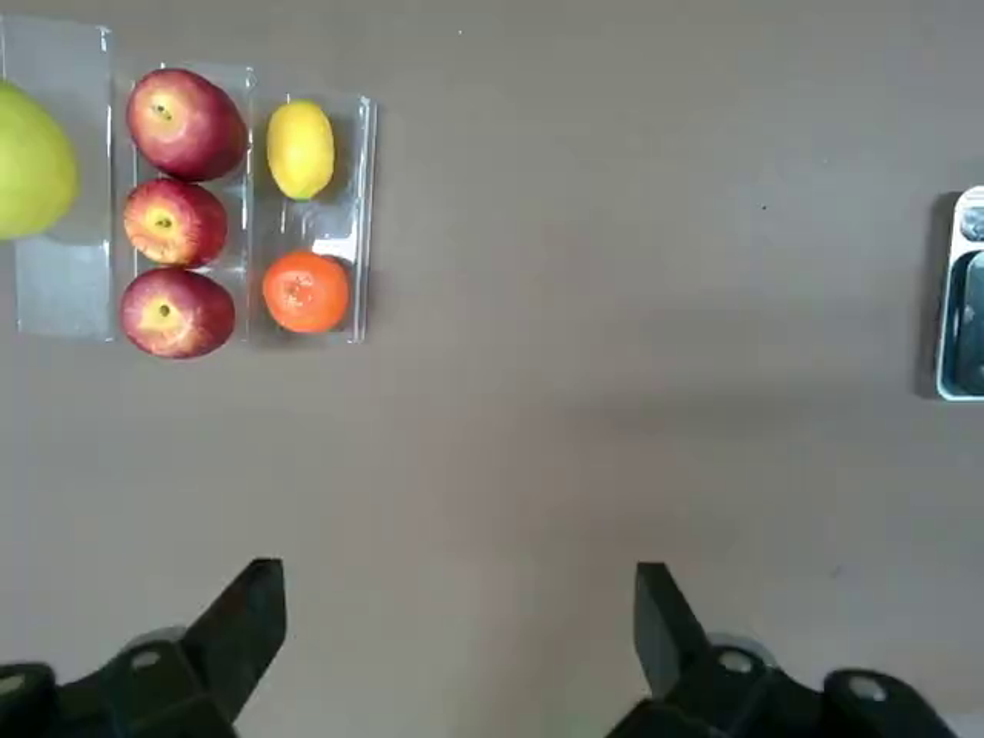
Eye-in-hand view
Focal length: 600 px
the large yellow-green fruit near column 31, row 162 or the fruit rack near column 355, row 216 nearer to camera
The large yellow-green fruit, it seems.

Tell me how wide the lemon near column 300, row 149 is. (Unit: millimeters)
The lemon near column 300, row 149: about 59 mm.

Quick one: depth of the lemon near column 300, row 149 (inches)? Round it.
It's 20 in away.

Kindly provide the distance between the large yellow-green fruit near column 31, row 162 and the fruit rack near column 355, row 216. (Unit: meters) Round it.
That's roughly 0.26 m.

